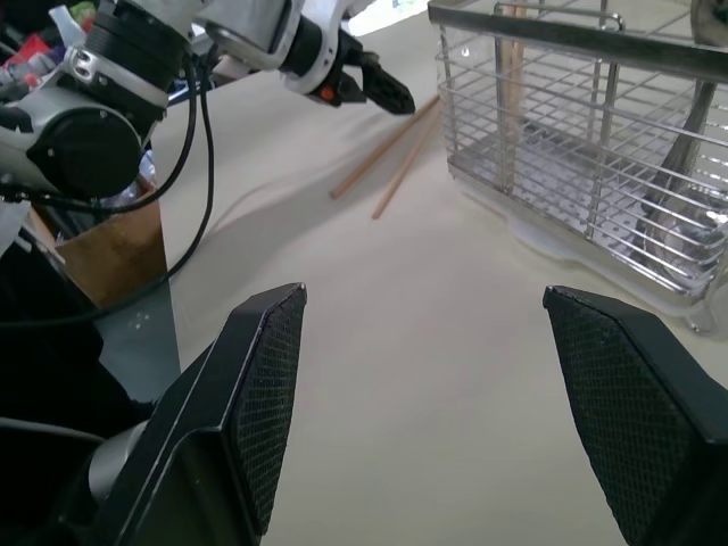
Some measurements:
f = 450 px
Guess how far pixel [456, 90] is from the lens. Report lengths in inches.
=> 12.4in from the camera.
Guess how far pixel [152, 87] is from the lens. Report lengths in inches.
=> 11.7in from the camera.
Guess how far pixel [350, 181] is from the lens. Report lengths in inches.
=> 16.6in from the camera.
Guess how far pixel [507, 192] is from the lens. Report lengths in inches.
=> 12.5in from the camera.
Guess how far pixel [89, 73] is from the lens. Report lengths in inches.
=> 10.9in from the camera.
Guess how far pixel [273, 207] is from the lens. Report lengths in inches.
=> 16.4in from the camera.
